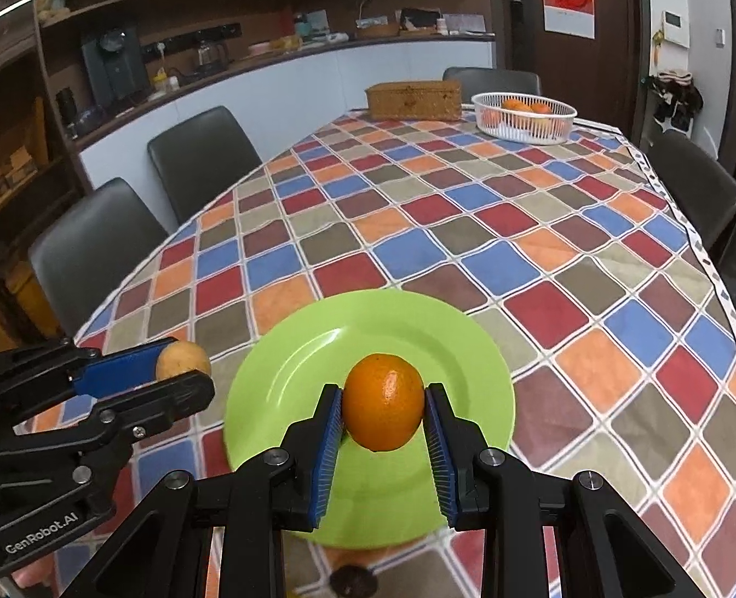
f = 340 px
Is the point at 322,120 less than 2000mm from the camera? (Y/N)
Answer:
Y.
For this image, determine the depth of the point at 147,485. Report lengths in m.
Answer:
0.215m.
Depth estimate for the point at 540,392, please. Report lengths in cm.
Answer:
23.6cm.
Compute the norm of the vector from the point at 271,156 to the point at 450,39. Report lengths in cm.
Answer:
114.5cm.
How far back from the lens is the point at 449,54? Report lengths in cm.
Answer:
143.6cm.
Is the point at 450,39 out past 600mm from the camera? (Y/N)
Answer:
Y.
